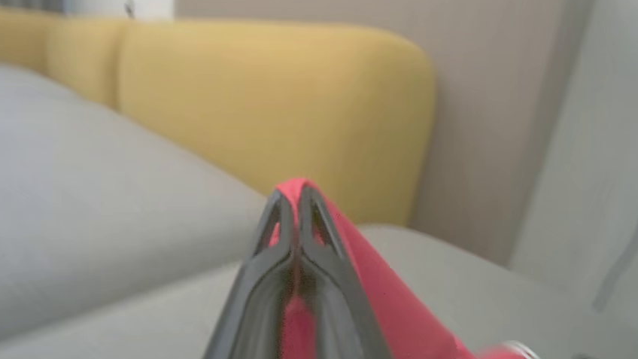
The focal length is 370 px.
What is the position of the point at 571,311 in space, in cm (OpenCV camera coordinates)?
(29.1, 15.2, 43.9)

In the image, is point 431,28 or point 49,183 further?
point 431,28

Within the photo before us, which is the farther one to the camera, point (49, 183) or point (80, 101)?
point (80, 101)

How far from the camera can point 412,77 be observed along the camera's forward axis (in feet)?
2.342

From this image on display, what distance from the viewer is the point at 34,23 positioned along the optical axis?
199.4 cm

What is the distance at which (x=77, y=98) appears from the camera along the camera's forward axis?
1.272 metres

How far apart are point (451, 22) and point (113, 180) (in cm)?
74.6

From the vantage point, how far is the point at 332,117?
662 millimetres

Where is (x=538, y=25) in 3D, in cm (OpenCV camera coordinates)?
(41.1, -29.0, 70.2)

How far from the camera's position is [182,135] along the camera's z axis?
1017 millimetres

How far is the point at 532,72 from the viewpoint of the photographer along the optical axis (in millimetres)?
720

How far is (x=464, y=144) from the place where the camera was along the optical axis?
82.1cm

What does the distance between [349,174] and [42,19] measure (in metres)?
2.378

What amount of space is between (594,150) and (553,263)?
299 millimetres

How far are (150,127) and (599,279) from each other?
1312 millimetres

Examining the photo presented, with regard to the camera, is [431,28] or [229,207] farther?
[431,28]

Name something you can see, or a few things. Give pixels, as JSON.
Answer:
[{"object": "red fabric", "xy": [399, 319]}]

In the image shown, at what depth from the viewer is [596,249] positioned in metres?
0.908
